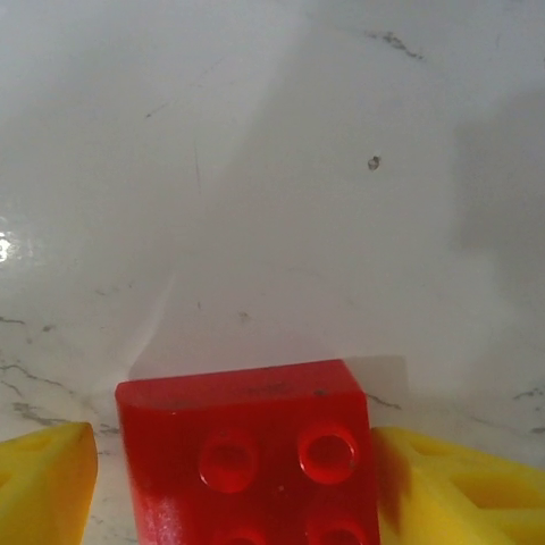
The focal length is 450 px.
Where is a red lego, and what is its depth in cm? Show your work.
Position in the image: (253, 457)
Edge pixels: (131, 475), (370, 450)
Size in the image = sqrt((370 - 131)**2 + (475 - 450)**2) = 240 px
Physical size ~ 4.5 cm
Depth = focal length * physical size / size in the image = 450 * 4.5 / 240 = 8.4 cm
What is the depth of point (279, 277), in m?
0.091
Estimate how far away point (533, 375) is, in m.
0.090
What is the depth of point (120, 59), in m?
0.088
